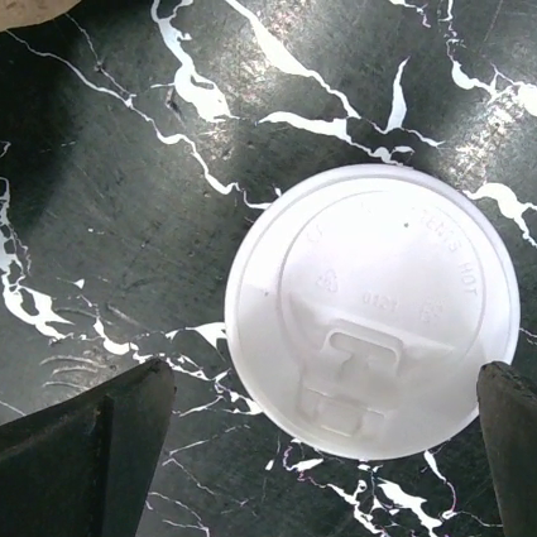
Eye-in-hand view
Q: What lateral correction lines the TCP up with the white round plastic lid @ (374, 310), in centimetres?
A: 1.5 right
Q: How far should the end effector advance along its axis to be level with the white round plastic lid @ (374, 310), in centimetres? Digits only.
A: 1.7
